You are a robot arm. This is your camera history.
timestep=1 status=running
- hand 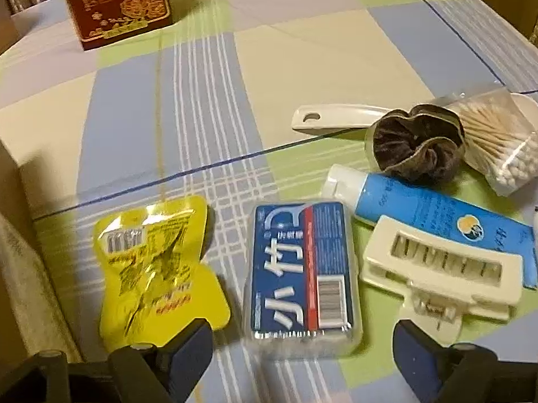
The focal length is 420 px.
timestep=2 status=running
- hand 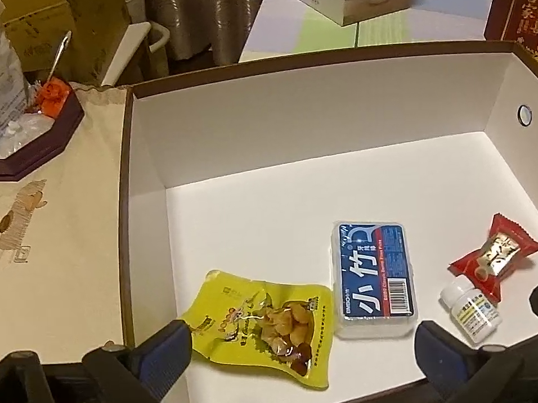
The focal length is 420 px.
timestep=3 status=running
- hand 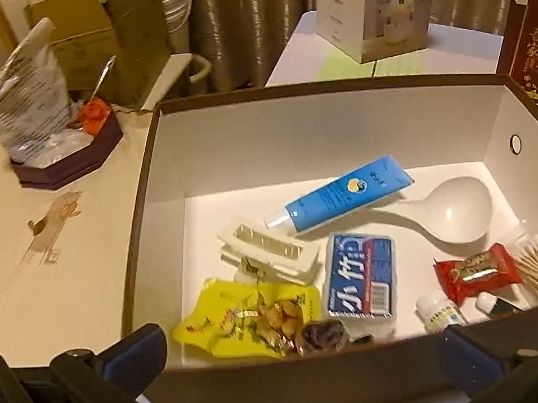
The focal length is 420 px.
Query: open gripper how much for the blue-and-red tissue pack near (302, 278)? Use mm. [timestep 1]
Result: 52 mm.
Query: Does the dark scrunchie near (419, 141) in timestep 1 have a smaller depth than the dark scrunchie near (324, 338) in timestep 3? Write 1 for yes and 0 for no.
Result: 1
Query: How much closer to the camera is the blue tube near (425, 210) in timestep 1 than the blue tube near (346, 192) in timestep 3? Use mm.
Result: 143 mm.
